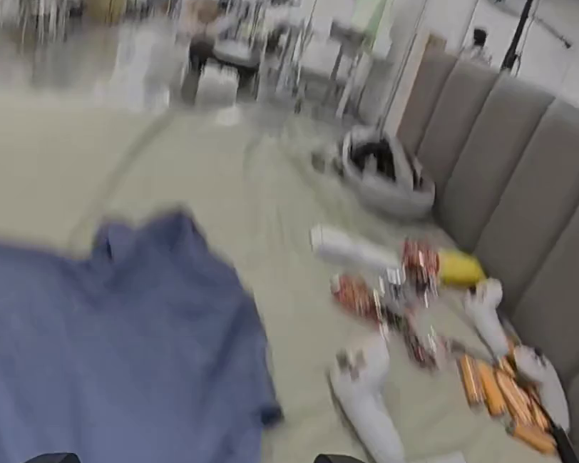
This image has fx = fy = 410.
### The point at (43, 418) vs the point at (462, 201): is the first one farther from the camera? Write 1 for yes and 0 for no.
0

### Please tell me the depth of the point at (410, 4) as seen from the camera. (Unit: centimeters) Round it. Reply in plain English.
The depth is 330 cm.

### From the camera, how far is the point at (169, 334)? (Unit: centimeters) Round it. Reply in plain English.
Roughly 38 cm.

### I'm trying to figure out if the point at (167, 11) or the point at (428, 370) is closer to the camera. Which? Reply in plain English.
The point at (428, 370) is closest.

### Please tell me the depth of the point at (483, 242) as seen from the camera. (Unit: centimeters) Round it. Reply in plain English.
Close to 71 cm.

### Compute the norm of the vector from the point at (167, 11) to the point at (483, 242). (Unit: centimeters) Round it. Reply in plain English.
678 cm

